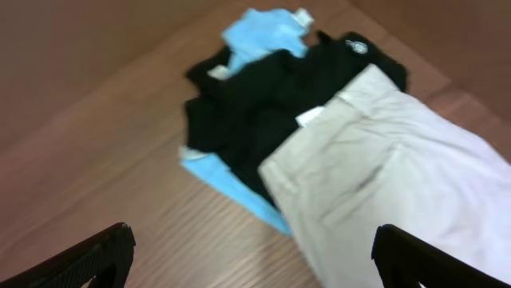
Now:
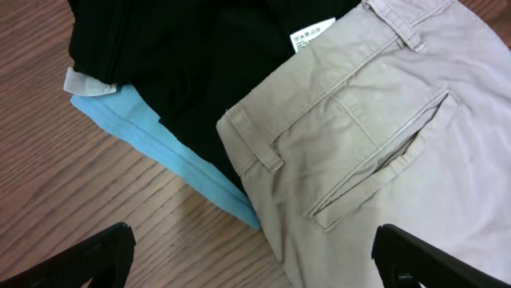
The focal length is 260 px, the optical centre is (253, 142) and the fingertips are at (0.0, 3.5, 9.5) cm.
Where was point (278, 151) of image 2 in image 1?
[296, 182]
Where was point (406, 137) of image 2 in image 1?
[372, 169]
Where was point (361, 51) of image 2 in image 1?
[338, 122]
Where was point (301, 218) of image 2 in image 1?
[313, 221]
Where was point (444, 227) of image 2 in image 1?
[415, 228]
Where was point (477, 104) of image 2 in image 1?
[419, 146]
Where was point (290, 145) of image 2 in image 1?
[302, 178]
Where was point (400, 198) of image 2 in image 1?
[377, 208]
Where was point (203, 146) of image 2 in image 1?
[253, 184]
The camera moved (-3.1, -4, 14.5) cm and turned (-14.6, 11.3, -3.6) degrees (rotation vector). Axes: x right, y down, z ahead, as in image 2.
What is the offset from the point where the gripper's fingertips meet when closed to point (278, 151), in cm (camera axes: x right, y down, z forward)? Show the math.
Same point in image 1: (296, 182)
Lens distortion: small
With the camera's turn undone = (296, 182) rotated by (14.6, -11.3, 3.6) degrees = (244, 116)
Parallax in y = 116 − 151 = -35 px
Pixels from centre = 116 − 142 = -26 px
Depth = (focal length × move down − pixels from centre × move ahead) / parallax = (260 × (-4) − (-26) × 14.5) / (-35) = (-1040 − (-377)) / (-35) = -663 / (-35) = 18.9 cm
Right of the camera = (x − centre x) × depth / focal length = (278 − 253) × 18.9 / 260 = 1.8 cm
Down from the camera = (y − centre y) × depth / focal length = (151 − 142) × 18.9 / 260 = 0.7 cm
Offset = (right, down, depth) − fingertips = (1.8, 0.7, 18.9) − (0.0, 3.5, 9.5) = (1.8, -2.8, 9.4) cm
Would the fingertips close on that exact spot? no
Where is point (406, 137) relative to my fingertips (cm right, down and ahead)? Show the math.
Same point in image 1: (372, 169)
Lens distortion: small
With the camera's turn undone = (372, 169) rotated by (14.6, -11.3, 3.6) degrees = (315, 108)
Parallax in x = 315 − 406 = -91 px
Pixels from centre = 315 − 253 = 62 px
Depth = (focal length × move right − pixels from centre × move ahead) / parallax = (260 × (-3.1) − 62 × 14.5) / (-91) = (-806 − 899) / (-91) = -1705 / (-91) = 18.7 cm
Right of the camera = (x − centre x) × depth / focal length = (406 − 253) × 18.7 / 260 = 11.0 cm
Down from the camera = (y − centre y) × depth / focal length = (137 − 142) × 18.7 / 260 = -0.4 cm
Offset = (right, down, depth) − fingertips = (11.0, -0.4, 18.7) − (0.0, 3.5, 9.5) = (11.0, -3.9, 9.2) cm
Would the fingertips close on that exact spot? no
